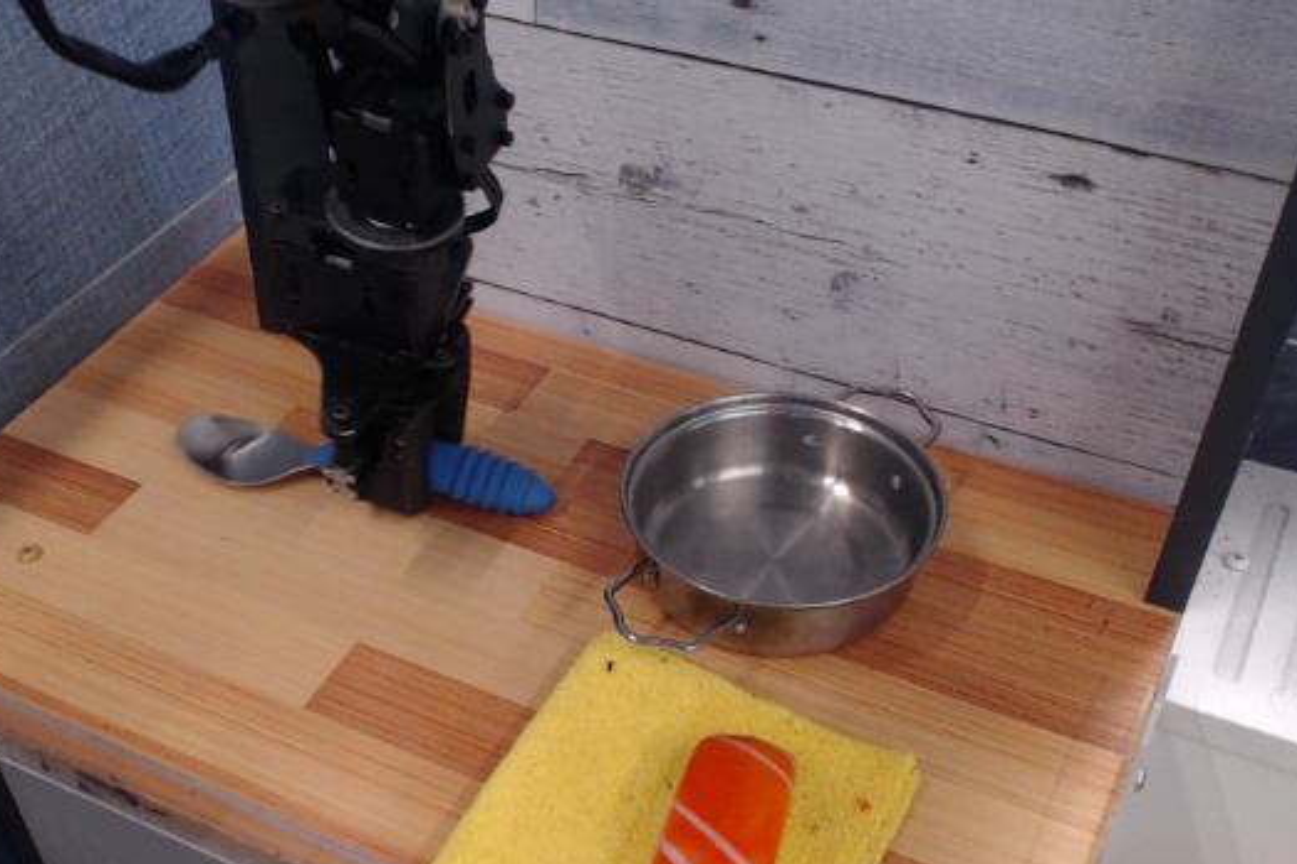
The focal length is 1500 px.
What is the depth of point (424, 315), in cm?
45.7
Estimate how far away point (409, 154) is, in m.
0.412
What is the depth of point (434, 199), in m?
0.428
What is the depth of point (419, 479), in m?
0.490
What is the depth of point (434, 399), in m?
0.515
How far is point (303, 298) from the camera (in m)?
0.459
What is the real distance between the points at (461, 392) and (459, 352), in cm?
1.8
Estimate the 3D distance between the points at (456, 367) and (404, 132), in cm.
10.7
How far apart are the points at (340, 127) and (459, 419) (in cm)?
12.9
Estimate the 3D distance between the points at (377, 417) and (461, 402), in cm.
5.6
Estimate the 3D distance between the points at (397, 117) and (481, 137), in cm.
2.9
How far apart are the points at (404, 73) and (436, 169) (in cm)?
2.8
